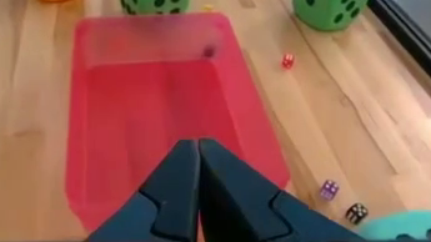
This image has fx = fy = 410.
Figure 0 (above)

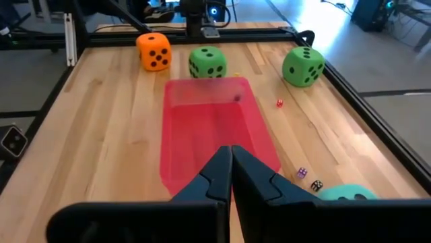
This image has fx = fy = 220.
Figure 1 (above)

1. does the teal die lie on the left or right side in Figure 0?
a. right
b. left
a.
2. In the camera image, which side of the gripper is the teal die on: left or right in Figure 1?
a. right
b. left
a.
